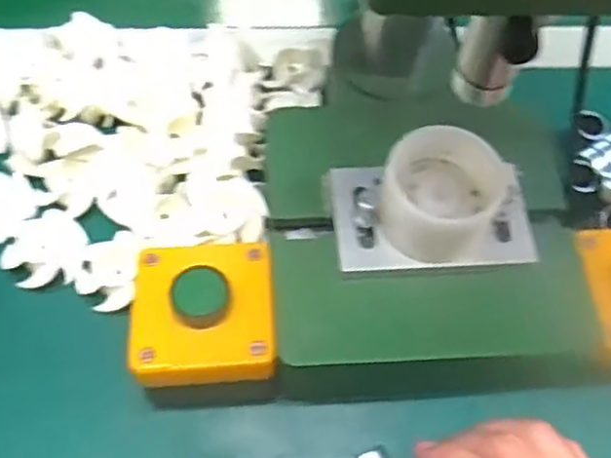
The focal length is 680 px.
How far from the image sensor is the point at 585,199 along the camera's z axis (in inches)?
15.95

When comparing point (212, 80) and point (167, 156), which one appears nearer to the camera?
point (167, 156)

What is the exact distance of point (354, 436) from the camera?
14.41 inches

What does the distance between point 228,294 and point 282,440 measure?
8.9cm

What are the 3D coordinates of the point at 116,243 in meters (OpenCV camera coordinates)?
(-0.107, 0.008, 0.394)

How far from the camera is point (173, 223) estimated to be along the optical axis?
39.1 cm

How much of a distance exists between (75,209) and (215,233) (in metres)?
0.092

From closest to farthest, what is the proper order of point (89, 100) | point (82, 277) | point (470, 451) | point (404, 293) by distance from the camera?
point (470, 451) → point (404, 293) → point (82, 277) → point (89, 100)

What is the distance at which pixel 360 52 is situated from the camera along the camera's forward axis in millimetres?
406

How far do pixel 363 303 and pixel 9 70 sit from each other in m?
0.280

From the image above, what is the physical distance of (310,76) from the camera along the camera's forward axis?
458 mm

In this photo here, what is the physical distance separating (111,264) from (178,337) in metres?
0.090

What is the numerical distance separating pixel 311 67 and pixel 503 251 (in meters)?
0.198

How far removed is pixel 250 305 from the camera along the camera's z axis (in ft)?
1.094

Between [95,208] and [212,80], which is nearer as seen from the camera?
[95,208]

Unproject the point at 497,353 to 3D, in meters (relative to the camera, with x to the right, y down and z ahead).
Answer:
(0.099, 0.064, 0.348)

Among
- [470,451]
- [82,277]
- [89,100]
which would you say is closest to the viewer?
[470,451]

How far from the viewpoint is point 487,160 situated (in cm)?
32.5

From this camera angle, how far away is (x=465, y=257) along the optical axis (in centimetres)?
33.9

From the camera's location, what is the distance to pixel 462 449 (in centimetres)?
31.3

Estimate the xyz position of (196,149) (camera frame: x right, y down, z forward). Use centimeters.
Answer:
(-6.6, -4.8, 41.9)

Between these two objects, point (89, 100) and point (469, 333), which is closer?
point (469, 333)

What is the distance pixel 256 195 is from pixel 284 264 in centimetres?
5.8
